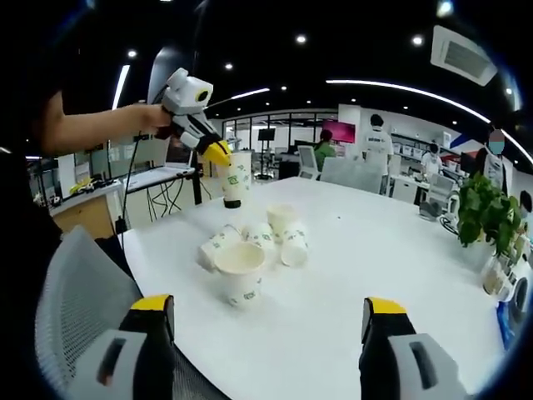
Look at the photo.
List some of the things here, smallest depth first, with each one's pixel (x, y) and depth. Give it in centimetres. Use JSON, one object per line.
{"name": "laptop", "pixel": [178, 157], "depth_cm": 62.5}
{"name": "gray mesh chair", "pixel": [308, 164], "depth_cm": 226.6}
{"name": "pink display screen", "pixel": [341, 132], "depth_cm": 262.6}

